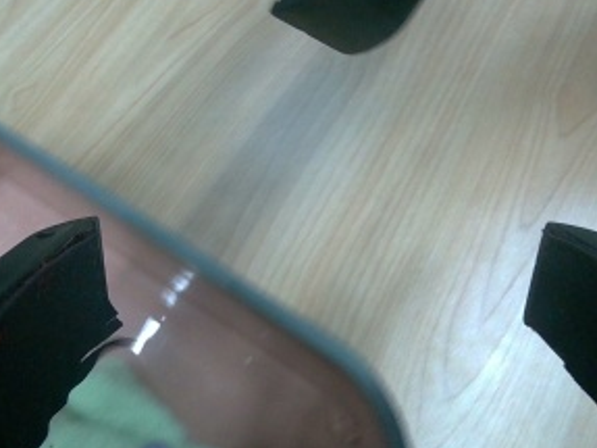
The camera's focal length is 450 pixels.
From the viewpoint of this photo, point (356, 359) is 20.4 cm away.
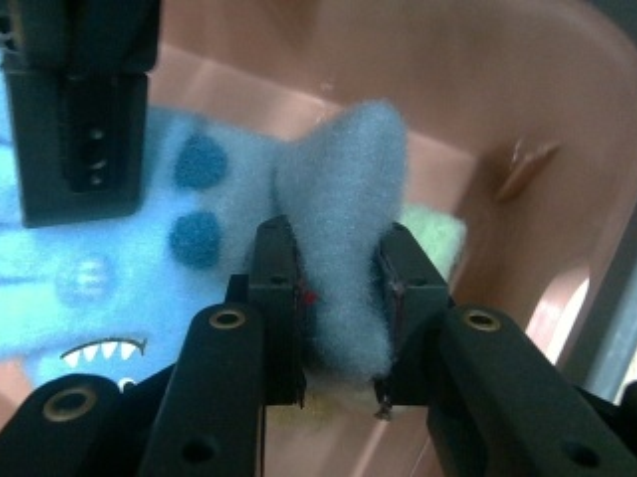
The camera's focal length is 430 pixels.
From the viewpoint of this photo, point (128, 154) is 9.0 cm away.
